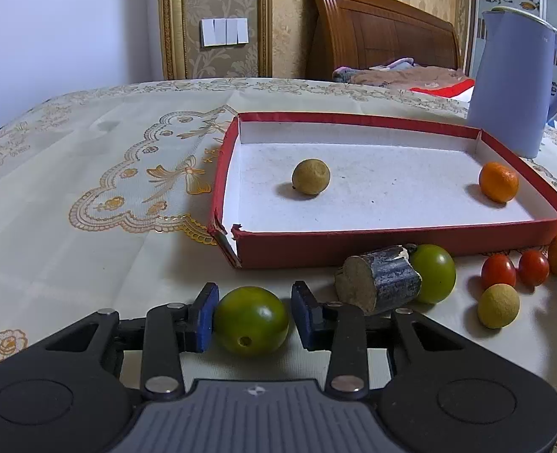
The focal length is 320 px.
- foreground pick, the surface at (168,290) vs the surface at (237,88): the surface at (168,290)
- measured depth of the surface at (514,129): 14.9 in
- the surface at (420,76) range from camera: 49.8 in
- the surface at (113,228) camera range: 8.3 in
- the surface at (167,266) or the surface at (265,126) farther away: the surface at (265,126)
